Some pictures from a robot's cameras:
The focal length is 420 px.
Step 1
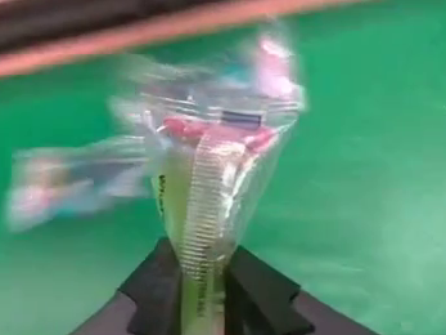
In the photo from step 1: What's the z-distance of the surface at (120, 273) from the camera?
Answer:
It's roughly 7.1 in from the lens.
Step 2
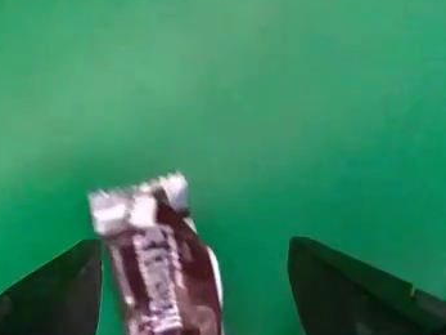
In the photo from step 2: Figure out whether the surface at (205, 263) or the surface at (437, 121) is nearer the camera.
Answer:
The surface at (205, 263) is the nearer one.
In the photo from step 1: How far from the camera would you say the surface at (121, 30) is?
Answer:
Roughly 7.3 in from the viewpoint.
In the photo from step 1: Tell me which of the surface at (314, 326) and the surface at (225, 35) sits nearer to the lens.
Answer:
The closer one is the surface at (314, 326).
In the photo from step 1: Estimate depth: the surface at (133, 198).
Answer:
It's 7.2 in away.
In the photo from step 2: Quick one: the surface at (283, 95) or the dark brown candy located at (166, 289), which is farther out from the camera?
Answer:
Farther: the surface at (283, 95)
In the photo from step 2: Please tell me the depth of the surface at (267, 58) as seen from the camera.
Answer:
The camera is 6.0 in from the surface at (267, 58).
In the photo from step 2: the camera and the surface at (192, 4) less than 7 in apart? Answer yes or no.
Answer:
yes
